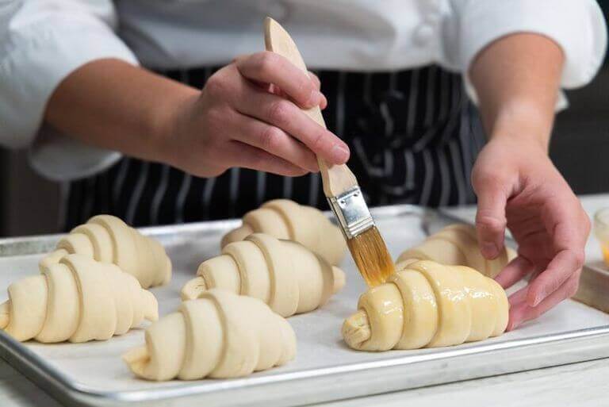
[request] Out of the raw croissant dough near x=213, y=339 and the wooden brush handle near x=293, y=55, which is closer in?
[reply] The raw croissant dough
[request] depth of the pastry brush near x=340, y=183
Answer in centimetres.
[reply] 100.2 cm
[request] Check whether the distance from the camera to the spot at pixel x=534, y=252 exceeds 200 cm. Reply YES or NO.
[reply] NO
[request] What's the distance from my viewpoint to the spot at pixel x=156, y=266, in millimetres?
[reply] 1062 mm
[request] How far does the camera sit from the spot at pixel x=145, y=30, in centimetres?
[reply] 129.2 cm
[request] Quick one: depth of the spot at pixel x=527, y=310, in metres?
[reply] 0.989 m
